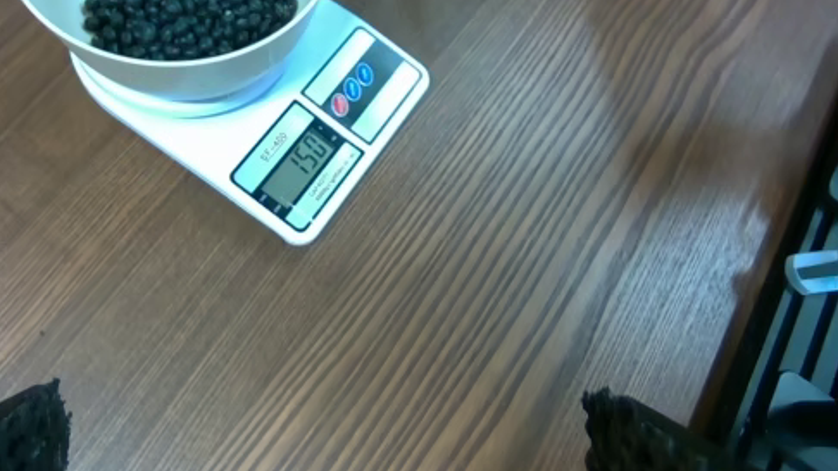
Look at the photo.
Question: Gripper needs to go left or right to reach the dark rack at column 821, row 237?
Answer: Aligning the TCP with the dark rack at column 821, row 237 requires a shift to the right.

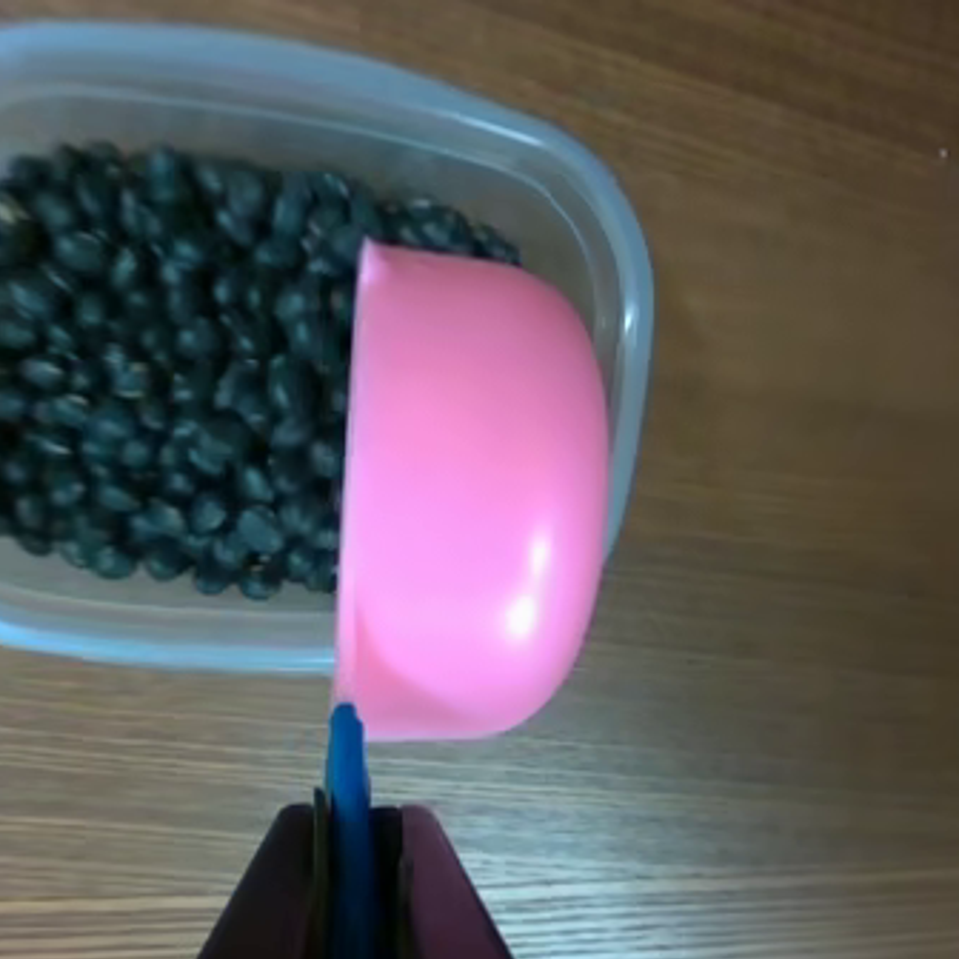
Question: Gripper needs to go left or right to reach the pink scoop at column 472, row 500?
Answer: Aligning the TCP with the pink scoop at column 472, row 500 requires a shift to the right.

